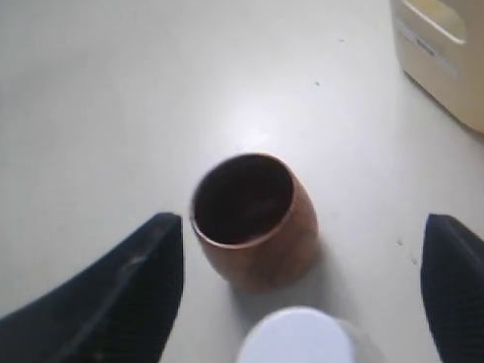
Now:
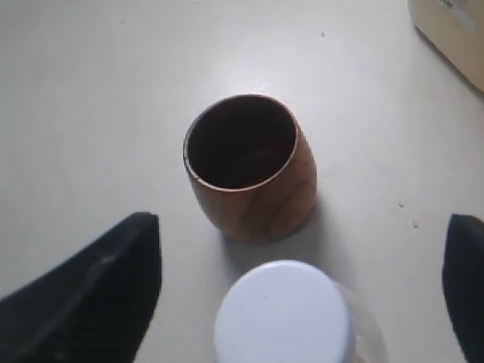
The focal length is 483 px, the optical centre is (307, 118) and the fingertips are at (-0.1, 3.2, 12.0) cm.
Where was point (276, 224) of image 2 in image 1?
[281, 273]
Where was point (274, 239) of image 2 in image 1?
[280, 286]
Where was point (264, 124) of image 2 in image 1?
[263, 181]
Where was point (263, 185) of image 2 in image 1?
[266, 239]
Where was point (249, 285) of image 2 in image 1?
[264, 335]
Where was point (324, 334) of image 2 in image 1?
out of view
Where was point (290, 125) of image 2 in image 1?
[288, 180]
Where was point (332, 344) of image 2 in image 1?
out of view
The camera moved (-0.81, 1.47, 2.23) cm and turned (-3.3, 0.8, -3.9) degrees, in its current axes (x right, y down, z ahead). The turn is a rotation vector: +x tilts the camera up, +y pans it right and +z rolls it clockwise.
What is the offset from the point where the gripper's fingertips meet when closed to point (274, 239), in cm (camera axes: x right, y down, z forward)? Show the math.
Same point in image 1: (280, 286)
Lens distortion: small
Without the rotation = (280, 286) rotated by (3.3, -0.8, 3.9) degrees = (264, 253)
Shift in y = 253 - 239 = 14 px
Pixels from centre = 253 - 118 = 135 px
Depth = (focal length * move down - pixels from centre * move ahead) / shift = (483 * 1.47 - 135 * 2.23) / 14 = (710.01 - 301.05) / 14 = 408.96 / 14 = 29.2 cm
Right of the camera = (x - centre x) * depth / focal length = (274 - 307) * 29.2 / 483 = -2.0 cm
Down from the camera = (y - centre y) * depth / focal length = (239 - 118) * 29.2 / 483 = 7.3 cm
From the fingertips = (right, down, depth) - fingertips = (-2.0, 7.3, 29.2) - (-0.1, 3.2, 12.0) = (-1.9, 4.1, 17.2) cm
Between the fingers? no
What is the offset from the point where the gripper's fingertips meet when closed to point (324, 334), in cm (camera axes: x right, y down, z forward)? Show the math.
Same point in image 1: out of view, so can't triangulate
Depth ≈ 13.0 cm
Right of the camera = (x - centre x) * depth / focal length = (324 - 307) * 13.0 / 483 = 0.5 cm
Down from the camera = (y - centre y) * depth / focal length = (334 - 118) * 13.0 / 483 = 5.8 cm
From the fingertips = (right, down, depth) - fingertips = (0.5, 5.8, 13.0) - (-0.1, 3.2, 12.0) = (0.6, 2.6, 1.0) cm
Between the fingers? no
